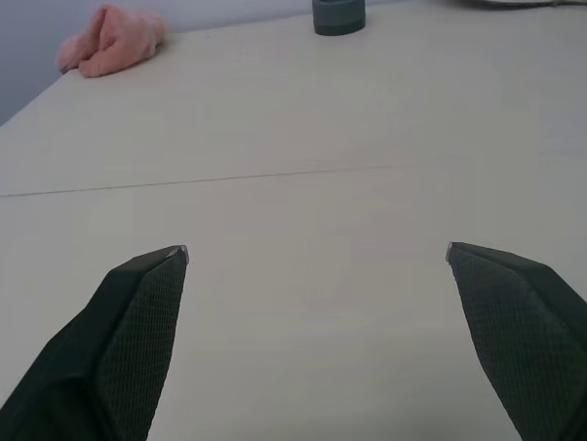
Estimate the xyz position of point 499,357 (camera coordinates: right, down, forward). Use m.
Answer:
(0.043, 0.028, 0.080)

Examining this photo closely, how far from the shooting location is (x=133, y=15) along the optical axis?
1.531 ft

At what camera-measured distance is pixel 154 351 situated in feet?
0.250

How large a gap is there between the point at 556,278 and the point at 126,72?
0.510 metres

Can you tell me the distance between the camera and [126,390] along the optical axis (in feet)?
0.209

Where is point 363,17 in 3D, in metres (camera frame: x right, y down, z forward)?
(0.082, -0.240, 0.453)

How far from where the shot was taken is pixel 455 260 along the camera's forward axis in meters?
0.098

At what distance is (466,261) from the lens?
9.3 centimetres

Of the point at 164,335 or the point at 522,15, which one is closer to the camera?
the point at 164,335

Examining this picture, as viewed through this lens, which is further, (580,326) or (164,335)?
(164,335)

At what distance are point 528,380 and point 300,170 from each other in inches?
7.99

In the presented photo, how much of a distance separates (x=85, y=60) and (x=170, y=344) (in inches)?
20.64

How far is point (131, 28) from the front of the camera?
0.460 m

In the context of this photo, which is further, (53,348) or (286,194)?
(286,194)

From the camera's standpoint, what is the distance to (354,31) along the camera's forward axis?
1.488ft

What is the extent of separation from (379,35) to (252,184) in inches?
11.24

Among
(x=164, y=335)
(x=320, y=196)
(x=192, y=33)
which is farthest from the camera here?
(x=192, y=33)

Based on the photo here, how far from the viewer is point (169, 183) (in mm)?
270

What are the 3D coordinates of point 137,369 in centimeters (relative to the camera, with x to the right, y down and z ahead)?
(-2.8, 2.7, 6.8)

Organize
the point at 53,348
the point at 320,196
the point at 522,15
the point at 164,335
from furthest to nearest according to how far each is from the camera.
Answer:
the point at 522,15 → the point at 320,196 → the point at 164,335 → the point at 53,348

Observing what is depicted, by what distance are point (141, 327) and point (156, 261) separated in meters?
0.017

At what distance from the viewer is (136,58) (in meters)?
0.475

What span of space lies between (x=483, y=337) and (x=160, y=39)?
537 mm
